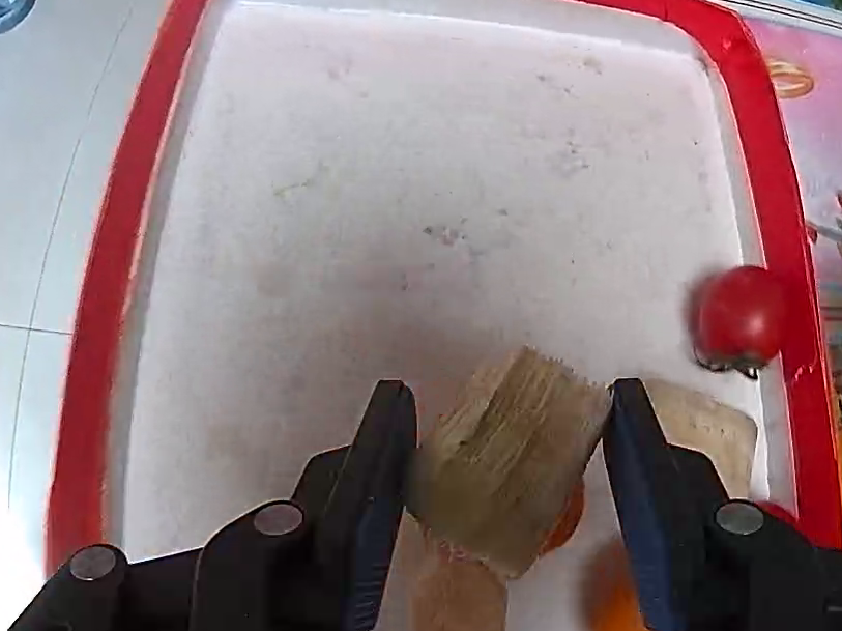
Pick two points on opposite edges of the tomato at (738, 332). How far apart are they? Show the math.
Actual size ≈ 3.1 cm
Edges: (736, 370), (743, 265)
Size in pixels = √((743 - 736)² + (370 - 265)²) = 105 px
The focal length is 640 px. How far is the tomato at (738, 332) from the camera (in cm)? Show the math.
Depth = focal length × actual size / size in pixels = 640 × 3.1 / 105 = 18.9 cm
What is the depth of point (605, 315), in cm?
19.0
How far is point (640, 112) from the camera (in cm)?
22.7
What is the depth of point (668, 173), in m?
0.22
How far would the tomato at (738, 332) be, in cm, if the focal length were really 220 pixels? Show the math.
Depth = focal length × actual size / size in pixels = 220 × 3.1 / 105 = 6.5 cm
